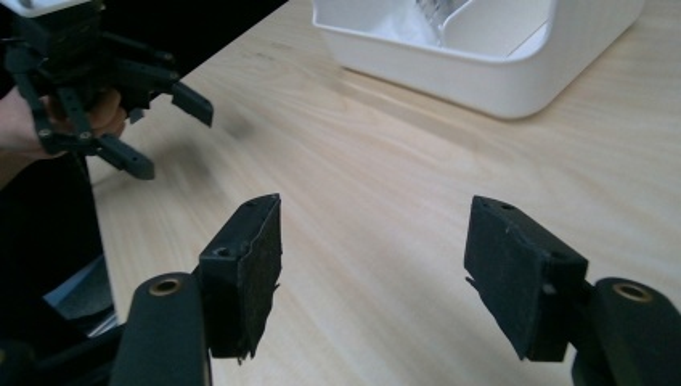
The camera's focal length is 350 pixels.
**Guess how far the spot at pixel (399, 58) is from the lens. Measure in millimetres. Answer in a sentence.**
Looking through the camera, the spot at pixel (399, 58) is about 251 mm away.

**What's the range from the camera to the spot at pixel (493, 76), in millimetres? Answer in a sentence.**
From where the picture was taken, the spot at pixel (493, 76) is about 192 mm away.

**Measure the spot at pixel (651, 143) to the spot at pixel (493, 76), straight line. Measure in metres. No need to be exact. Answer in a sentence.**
The spot at pixel (651, 143) and the spot at pixel (493, 76) sit about 0.08 m from each other.

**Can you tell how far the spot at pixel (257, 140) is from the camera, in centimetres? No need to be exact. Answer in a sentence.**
The distance between the lens and the spot at pixel (257, 140) is 33 cm.

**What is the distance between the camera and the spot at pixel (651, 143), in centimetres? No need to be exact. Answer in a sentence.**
From where the picture was taken, the spot at pixel (651, 143) is about 18 cm away.

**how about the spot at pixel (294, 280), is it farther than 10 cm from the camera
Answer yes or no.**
Yes.

